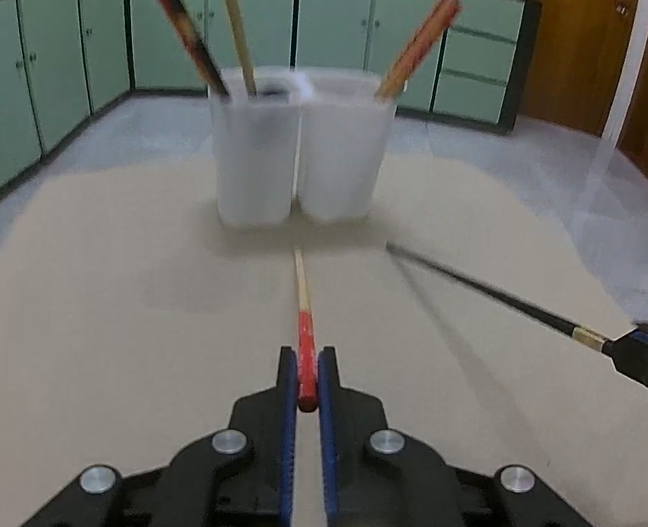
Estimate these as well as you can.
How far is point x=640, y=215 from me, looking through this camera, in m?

1.606 m

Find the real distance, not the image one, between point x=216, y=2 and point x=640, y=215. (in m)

2.336 m

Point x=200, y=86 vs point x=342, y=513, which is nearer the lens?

Point x=342, y=513

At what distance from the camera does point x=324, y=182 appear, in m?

0.360 m

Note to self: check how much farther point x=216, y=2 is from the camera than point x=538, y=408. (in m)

1.530 m

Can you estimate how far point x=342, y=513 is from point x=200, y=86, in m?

2.359 m

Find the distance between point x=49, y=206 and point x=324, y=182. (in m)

0.291 m

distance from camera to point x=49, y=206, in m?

0.376 m

